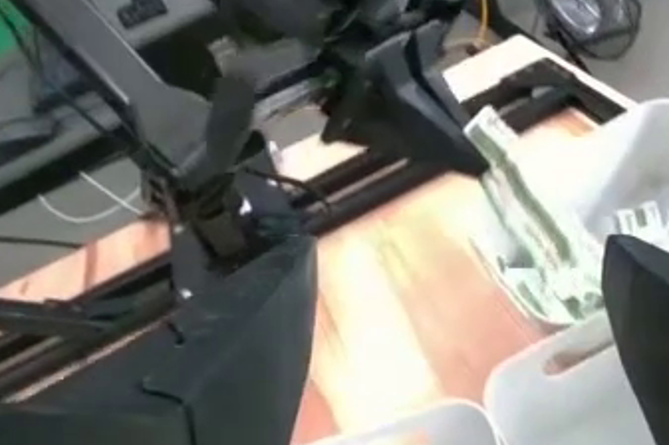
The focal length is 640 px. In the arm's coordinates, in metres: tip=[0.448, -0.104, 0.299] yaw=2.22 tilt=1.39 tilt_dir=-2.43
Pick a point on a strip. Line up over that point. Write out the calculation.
Strip: at (513, 189)
Going straight down, the gripper lands: below the image
Error right in the image ≈ 0.002 m
Error up in the image ≈ 0.173 m
Image right, in the arm's axes = (cos(yaw), sin(yaw)) = (cos(2.22), sin(2.22)) = (-0.605, 0.797)
Image up, in the arm's axes = (-sin(yaw), cos(yaw)) = (-0.797, -0.605)
Move = error right × image right + error up × image up = 0.002 × (-0.605, 0.797) + 0.173 × (-0.797, -0.605) = (-0.139, -0.103) m
Goal = tip + move = (0.448, -0.104) + (-0.139, -0.103) = (0.309, -0.207) m
Length of the move = √((-0.139)² + (-0.103)²) = 0.173 m
Already lined up (within 0.02 m)? 0.173 ≥ 0.02, so no
